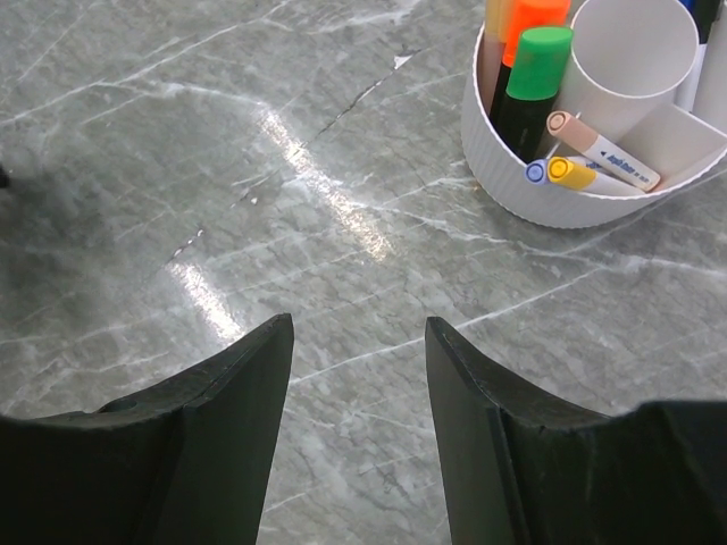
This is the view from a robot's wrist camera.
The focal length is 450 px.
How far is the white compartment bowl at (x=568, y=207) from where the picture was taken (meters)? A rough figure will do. 0.25
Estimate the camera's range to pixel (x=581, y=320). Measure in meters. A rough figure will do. 0.32
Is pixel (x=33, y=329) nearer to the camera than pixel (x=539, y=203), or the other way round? pixel (x=539, y=203)
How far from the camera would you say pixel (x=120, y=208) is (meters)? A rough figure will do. 0.35
